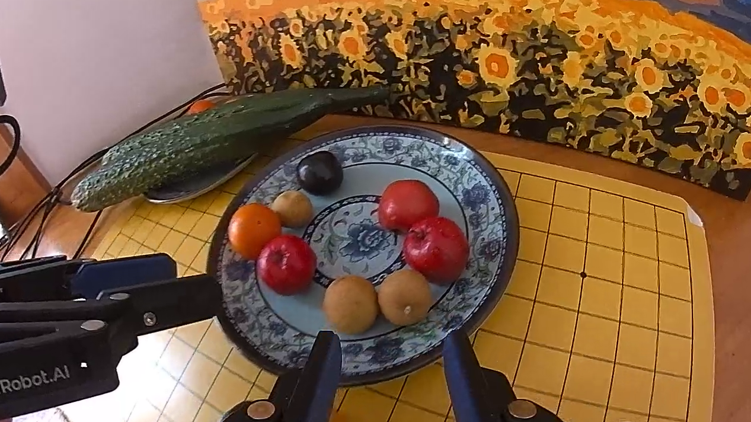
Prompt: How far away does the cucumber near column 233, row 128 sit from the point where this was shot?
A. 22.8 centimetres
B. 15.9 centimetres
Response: A

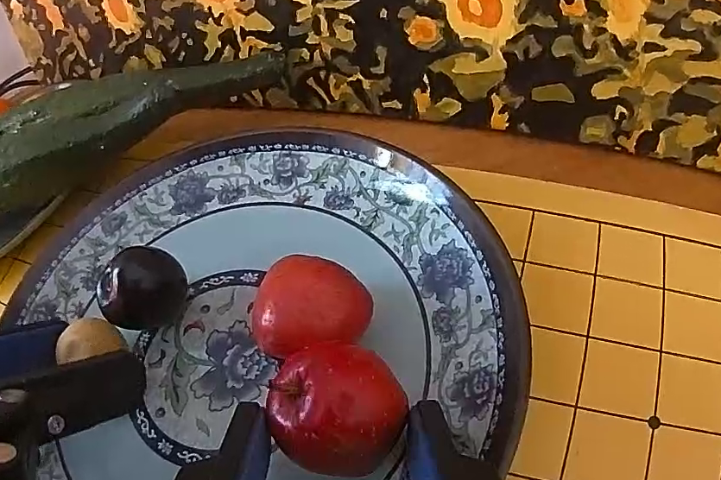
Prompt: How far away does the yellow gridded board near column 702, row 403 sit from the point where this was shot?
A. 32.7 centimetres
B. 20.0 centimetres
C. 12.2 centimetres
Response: C

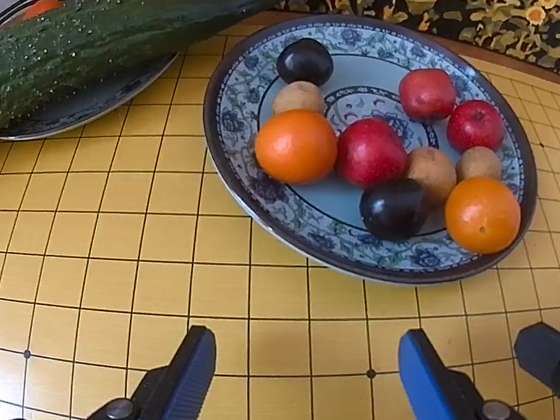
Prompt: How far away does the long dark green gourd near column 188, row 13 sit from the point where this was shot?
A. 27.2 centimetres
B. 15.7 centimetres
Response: B

